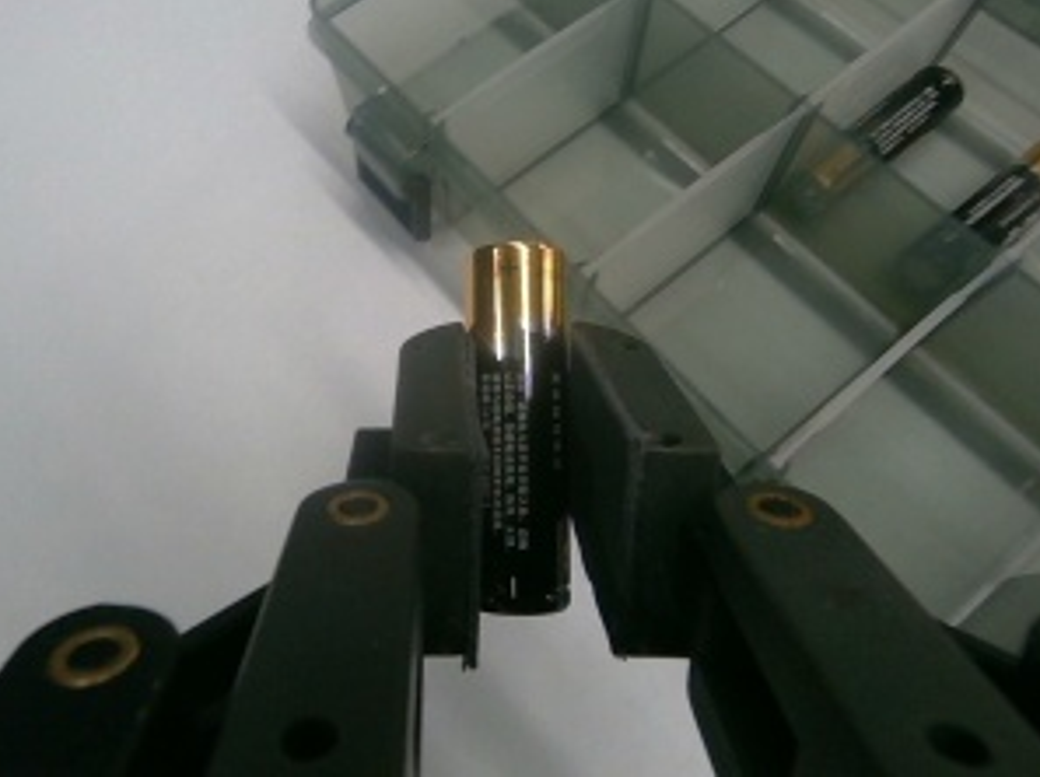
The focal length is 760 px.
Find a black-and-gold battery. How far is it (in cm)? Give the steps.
Position in the image: (516, 271)
Endpoints: (518, 243), (518, 610)
Size in the image = 610 - 243 = 367 px
Real size ~ 5.0 cm
Depth = focal length * real size / size in the image = 760 * 5.0 / 367 = 10.4 cm
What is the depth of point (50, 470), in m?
0.184
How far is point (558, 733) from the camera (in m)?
0.154
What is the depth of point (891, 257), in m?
0.165
